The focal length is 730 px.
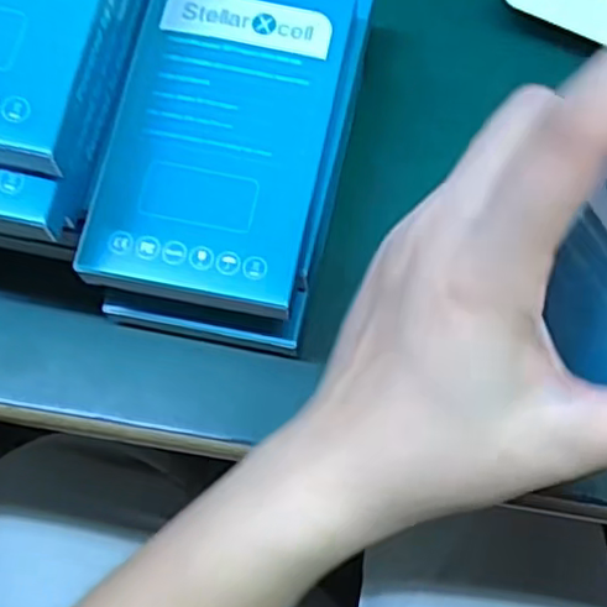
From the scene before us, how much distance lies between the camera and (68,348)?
311 mm

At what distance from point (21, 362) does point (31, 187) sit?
0.080 m

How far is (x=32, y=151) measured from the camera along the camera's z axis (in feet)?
0.828

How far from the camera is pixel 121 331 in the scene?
0.314m

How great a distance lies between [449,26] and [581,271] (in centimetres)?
19.3

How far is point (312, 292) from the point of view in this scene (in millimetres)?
300

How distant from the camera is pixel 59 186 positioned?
10.40 inches

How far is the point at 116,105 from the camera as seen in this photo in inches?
11.92

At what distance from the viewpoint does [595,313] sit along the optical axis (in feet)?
0.676

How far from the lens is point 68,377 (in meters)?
0.303

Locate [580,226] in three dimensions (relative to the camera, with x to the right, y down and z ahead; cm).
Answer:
(7.7, -2.0, 20.1)

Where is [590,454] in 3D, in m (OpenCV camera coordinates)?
(0.079, 0.041, 0.187)

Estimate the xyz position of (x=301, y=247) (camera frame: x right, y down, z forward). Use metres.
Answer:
(0.001, -0.017, 0.279)

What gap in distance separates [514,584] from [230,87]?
1.181 feet

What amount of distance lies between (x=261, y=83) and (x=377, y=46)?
83 millimetres

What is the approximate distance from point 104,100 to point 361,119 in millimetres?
110

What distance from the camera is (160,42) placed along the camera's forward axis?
0.314 metres
